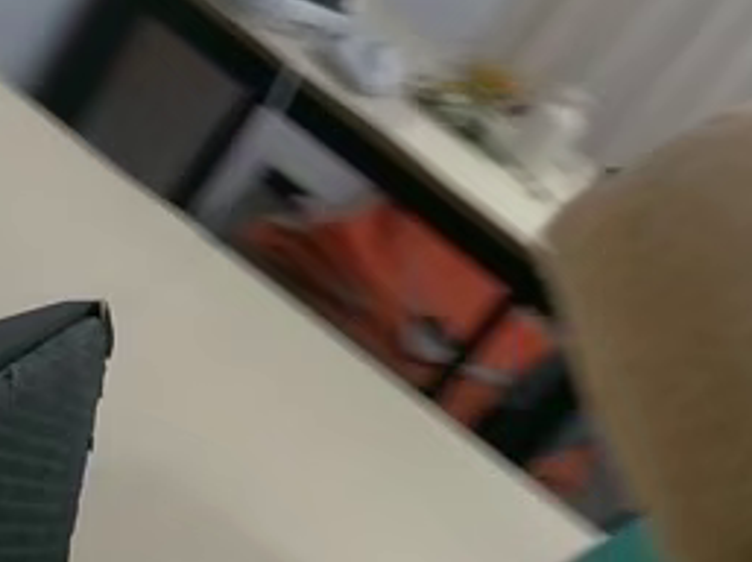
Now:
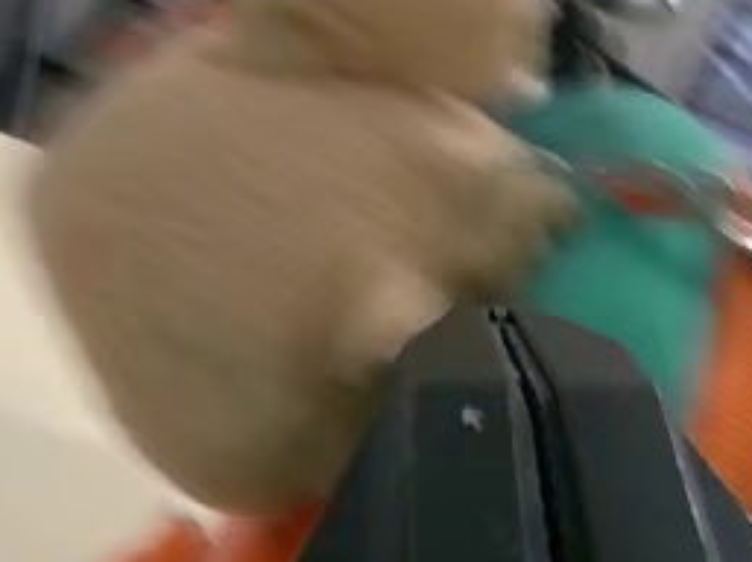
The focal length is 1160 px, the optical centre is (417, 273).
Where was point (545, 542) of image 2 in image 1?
on the gripper
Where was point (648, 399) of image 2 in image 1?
on the gripper
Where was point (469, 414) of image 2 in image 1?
on the gripper
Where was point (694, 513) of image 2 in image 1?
on the gripper
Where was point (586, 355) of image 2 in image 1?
on the gripper
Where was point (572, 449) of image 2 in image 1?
on the gripper
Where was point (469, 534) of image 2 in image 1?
on the gripper
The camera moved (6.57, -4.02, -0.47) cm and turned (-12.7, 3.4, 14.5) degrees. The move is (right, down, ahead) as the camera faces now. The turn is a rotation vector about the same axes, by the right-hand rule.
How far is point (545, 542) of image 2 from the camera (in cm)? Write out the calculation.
Match in image 1: it moves with the camera, so can't triangulate
Depth by eye: about 6.7 cm
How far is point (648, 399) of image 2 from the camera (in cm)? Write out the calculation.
Match in image 1: it moves with the camera, so can't triangulate
Depth by eye: about 7.6 cm
